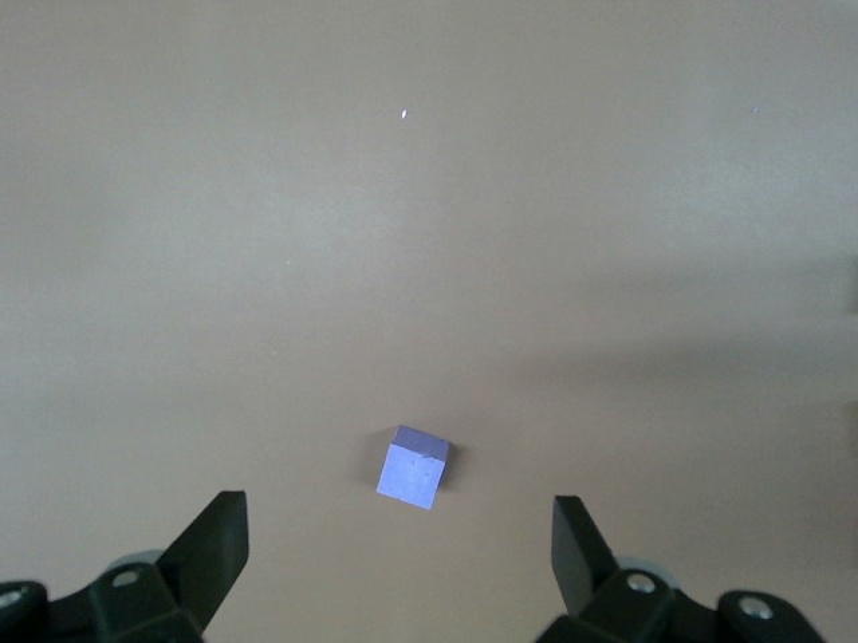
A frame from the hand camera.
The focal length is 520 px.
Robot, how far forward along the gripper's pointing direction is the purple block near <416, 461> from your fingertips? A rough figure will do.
Estimated 38cm.
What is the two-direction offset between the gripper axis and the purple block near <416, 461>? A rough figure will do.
It's 1cm left and 11cm down.
